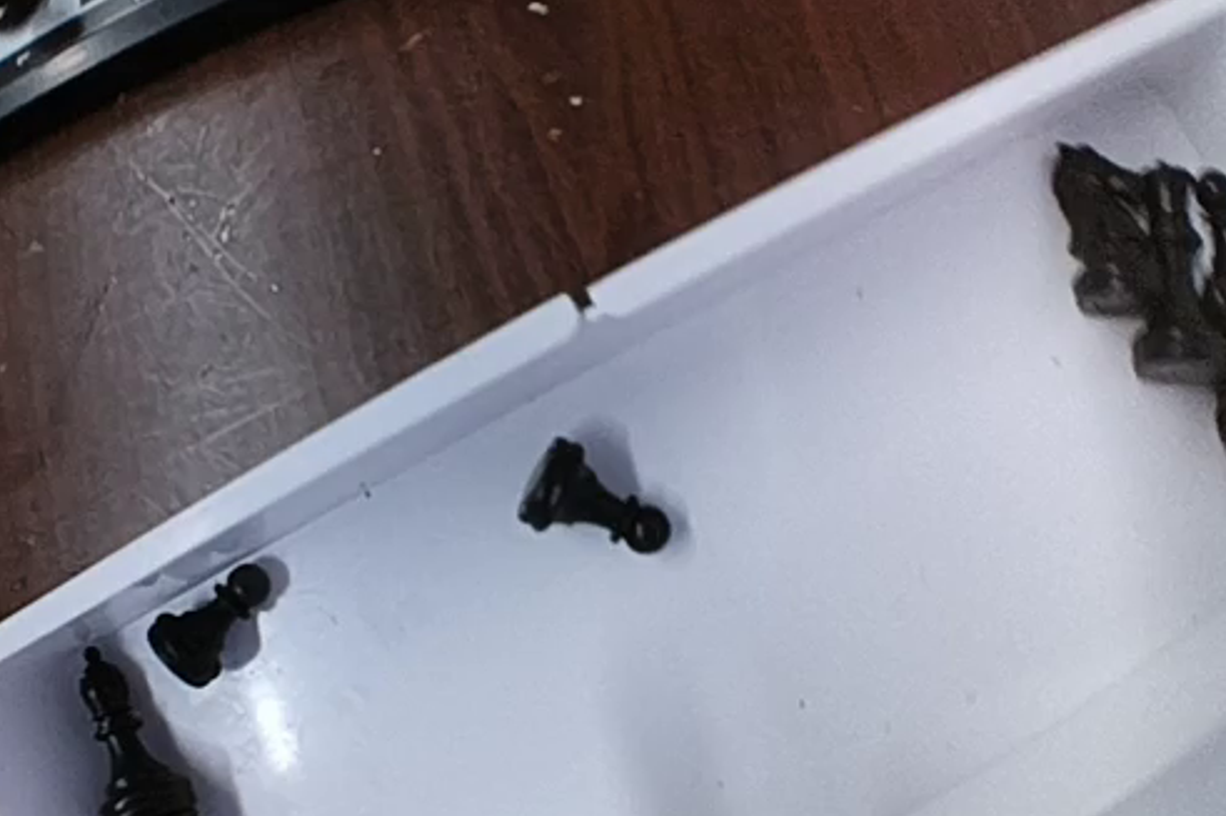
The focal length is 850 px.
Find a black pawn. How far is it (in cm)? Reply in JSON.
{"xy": [565, 495], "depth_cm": 13.5}
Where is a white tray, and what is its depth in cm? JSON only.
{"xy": [950, 665], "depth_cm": 13.3}
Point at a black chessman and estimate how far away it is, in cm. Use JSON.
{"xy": [151, 802], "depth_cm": 14.1}
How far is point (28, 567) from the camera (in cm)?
16.5
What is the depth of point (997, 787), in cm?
13.1
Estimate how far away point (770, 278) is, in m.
0.138
